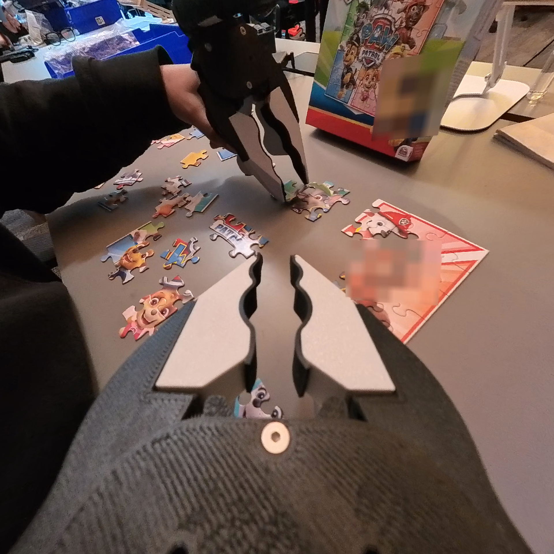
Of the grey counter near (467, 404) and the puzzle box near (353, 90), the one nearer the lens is the grey counter.
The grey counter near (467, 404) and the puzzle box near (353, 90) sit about 0.355 m from each other.
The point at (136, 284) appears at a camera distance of 0.258 m.
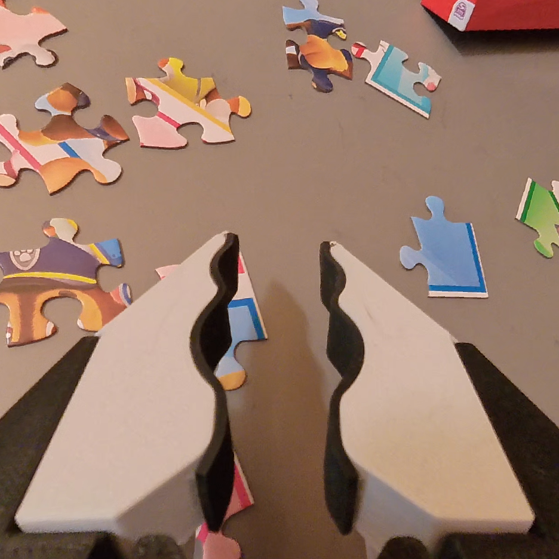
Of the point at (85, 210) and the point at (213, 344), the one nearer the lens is the point at (213, 344).
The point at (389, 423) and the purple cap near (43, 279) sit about 0.131 m from each other.
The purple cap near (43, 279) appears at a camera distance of 0.162 m.
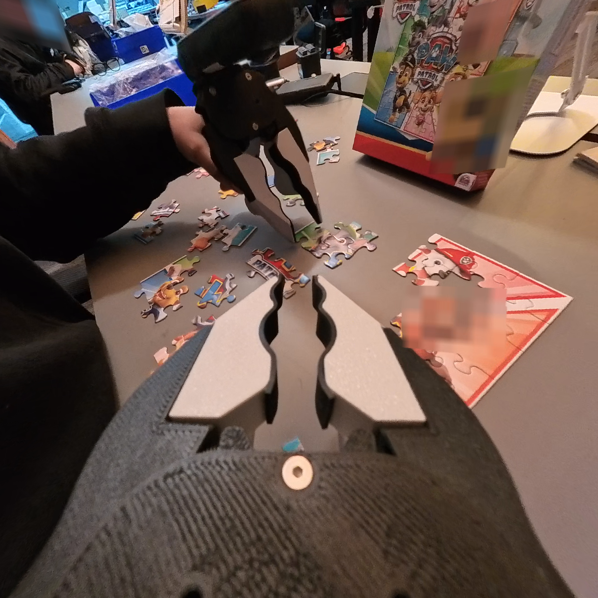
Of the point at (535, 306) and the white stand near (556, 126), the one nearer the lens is the point at (535, 306).
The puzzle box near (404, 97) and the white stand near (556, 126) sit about 0.210 m from each other.
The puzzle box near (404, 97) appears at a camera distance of 0.288 m.
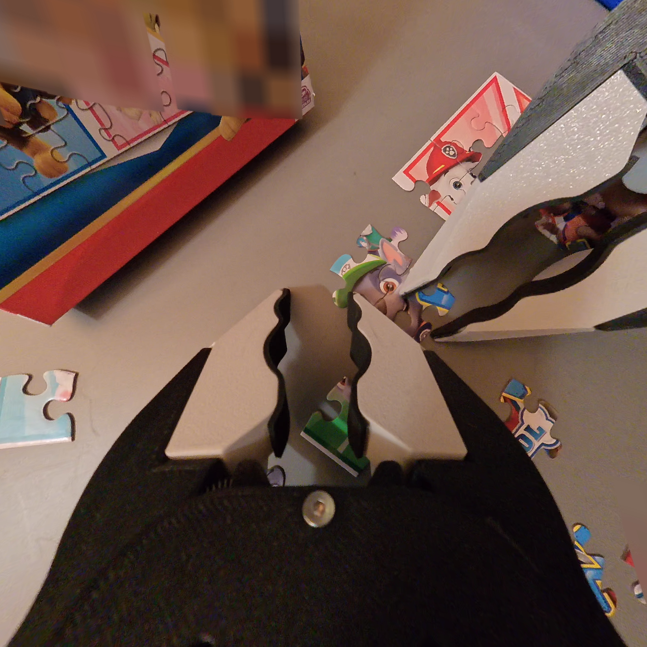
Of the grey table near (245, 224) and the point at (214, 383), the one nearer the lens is the point at (214, 383).
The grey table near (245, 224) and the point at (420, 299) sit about 0.112 m from each other.
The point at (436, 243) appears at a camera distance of 0.126 m.
